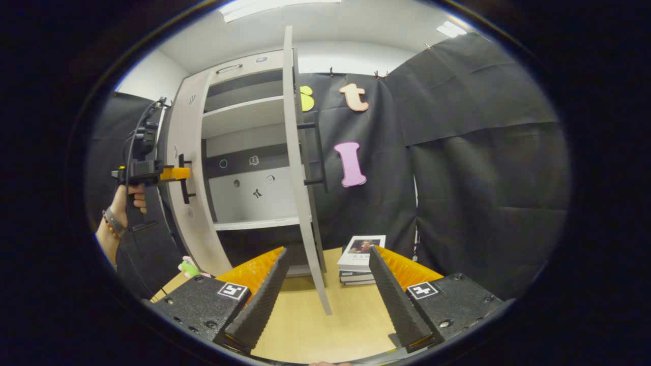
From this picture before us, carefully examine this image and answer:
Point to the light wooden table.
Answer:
[325, 326]

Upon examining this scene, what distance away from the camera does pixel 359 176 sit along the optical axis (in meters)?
1.01

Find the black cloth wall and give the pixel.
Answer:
(482, 177)

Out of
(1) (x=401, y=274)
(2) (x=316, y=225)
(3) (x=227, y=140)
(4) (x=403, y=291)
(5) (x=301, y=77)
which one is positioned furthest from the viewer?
(5) (x=301, y=77)

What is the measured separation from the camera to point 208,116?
403mm

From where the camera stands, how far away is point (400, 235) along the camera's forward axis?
110.5cm

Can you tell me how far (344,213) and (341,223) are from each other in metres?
0.08

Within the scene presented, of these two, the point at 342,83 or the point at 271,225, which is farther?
the point at 342,83

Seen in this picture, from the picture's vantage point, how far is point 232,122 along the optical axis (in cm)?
53.6

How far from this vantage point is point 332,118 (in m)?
0.98

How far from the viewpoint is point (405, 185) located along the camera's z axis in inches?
41.10

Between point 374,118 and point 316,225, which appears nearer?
point 316,225

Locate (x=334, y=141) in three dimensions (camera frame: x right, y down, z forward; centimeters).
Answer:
(4.8, -32.6, 99.1)

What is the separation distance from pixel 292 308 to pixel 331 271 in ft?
0.98

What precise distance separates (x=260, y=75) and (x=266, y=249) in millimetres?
887

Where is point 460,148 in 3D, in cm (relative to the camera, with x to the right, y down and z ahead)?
(67.3, -22.3, 59.8)

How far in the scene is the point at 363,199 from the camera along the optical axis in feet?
3.42

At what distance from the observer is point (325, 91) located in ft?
3.22

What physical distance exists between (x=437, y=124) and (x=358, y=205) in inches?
29.88
